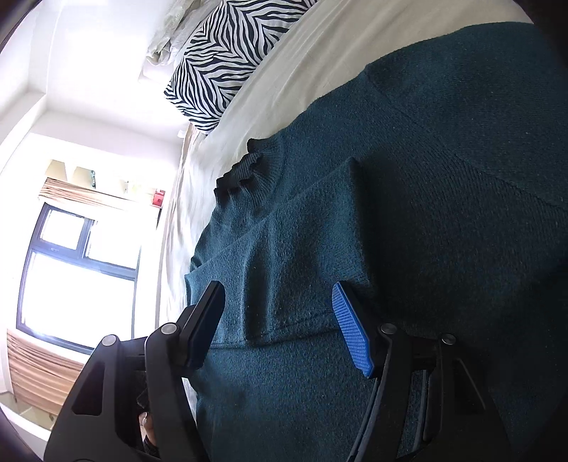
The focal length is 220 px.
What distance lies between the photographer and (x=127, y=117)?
1.62 metres

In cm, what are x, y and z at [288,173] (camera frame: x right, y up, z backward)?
(1.0, 5.0, -20.3)

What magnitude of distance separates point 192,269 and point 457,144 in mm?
437

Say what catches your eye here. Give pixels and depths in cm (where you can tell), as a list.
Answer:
- folded-in sleeve (302, 269): 15.3 cm
- window (78, 277)

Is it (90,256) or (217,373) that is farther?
(90,256)

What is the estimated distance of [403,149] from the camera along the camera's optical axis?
0.340 ft

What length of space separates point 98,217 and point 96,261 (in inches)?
20.40

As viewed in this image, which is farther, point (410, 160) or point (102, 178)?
point (102, 178)

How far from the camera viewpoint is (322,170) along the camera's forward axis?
0.526 feet

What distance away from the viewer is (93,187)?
1.90 meters

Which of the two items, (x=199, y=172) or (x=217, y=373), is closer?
(x=217, y=373)

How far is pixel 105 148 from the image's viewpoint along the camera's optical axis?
4.996ft

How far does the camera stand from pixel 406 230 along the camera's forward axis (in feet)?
0.32

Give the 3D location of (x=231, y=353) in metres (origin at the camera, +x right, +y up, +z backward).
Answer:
(-0.053, -0.144, -0.218)

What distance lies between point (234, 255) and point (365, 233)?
171mm

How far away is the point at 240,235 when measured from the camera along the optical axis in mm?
258

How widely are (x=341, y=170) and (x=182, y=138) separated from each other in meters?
2.31

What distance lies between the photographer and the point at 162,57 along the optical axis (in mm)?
600
